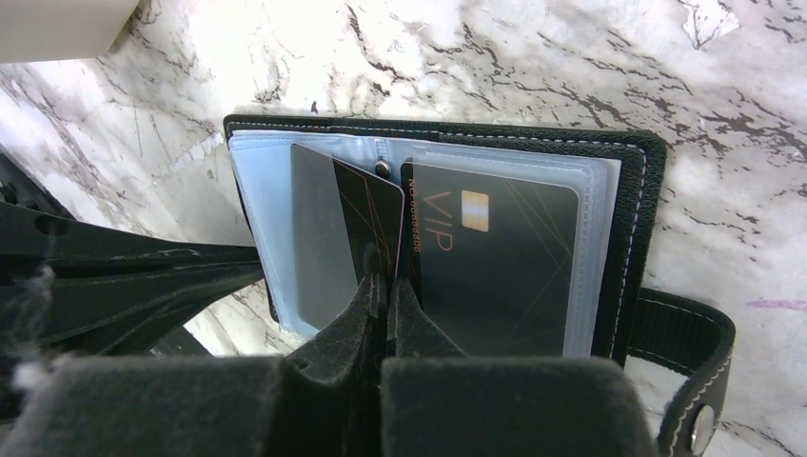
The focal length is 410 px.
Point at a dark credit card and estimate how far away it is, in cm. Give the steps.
Position in the image: (491, 224)
Endpoints: (407, 255), (571, 271)
Size in the image = √((571 − 407)² + (271 − 255)²) = 165 px
Actual size ≈ 5.3 cm
Distance = focal length × actual size / size in the image = 410 × 5.3 / 165 = 13.2 cm
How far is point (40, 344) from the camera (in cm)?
12.2
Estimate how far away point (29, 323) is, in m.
0.120
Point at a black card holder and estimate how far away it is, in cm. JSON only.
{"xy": [659, 327], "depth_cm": 10.8}
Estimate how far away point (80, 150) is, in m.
0.283
